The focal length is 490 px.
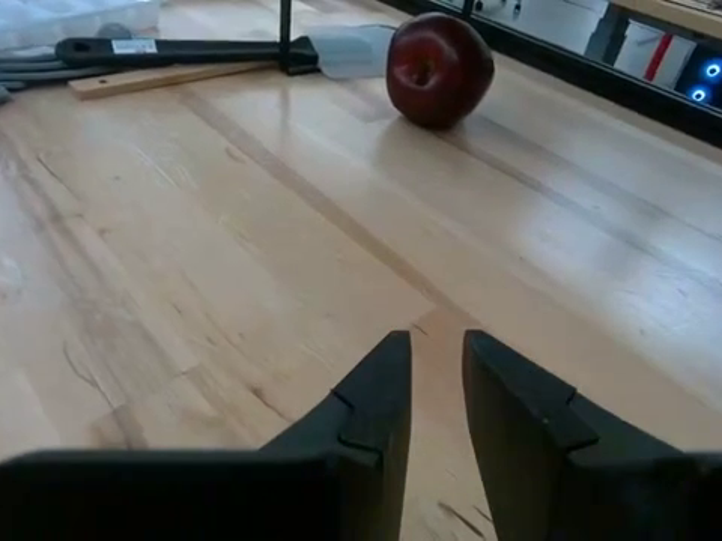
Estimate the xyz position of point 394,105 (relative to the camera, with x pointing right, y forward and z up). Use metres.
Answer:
(0.023, 0.319, 0.108)

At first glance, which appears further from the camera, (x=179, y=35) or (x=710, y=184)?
(x=179, y=35)

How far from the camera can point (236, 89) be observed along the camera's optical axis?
1.100ft

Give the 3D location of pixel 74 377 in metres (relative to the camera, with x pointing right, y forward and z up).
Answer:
(-0.091, 0.162, -0.034)

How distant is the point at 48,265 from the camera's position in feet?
0.650

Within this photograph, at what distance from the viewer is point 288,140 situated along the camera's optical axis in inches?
11.46

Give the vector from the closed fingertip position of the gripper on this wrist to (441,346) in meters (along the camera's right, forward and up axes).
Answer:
(0.013, 0.078, -0.011)

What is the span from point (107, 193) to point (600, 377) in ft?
0.757

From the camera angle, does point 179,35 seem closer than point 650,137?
No

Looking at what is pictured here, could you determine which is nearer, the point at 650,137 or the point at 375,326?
the point at 375,326

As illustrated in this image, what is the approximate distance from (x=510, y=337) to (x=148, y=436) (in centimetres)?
13.3

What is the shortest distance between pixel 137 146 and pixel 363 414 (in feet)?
0.821

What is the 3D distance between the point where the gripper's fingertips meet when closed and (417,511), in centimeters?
6.1

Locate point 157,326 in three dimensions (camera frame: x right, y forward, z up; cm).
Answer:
(-7.3, 18.1, -2.0)

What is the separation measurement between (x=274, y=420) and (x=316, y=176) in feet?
0.478

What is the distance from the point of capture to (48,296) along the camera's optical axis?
0.612ft

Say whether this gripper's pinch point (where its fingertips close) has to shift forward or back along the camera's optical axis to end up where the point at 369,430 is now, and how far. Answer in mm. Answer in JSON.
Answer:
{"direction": "back", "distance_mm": 47}

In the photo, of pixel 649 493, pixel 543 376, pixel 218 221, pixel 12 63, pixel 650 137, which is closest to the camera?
pixel 649 493

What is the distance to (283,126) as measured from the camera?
0.303 m

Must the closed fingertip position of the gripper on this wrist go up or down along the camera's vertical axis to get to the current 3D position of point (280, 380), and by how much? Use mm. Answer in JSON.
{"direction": "down", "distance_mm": 20}

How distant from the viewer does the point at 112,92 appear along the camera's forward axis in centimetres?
30.7

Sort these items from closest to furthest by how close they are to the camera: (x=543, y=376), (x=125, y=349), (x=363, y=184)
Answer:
(x=543, y=376) < (x=125, y=349) < (x=363, y=184)

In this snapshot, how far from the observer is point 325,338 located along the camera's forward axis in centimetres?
18.4

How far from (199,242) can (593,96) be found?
1.194ft

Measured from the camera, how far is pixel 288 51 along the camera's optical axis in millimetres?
355

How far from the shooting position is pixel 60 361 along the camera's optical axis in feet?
0.547

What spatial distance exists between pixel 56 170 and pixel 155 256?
84 millimetres
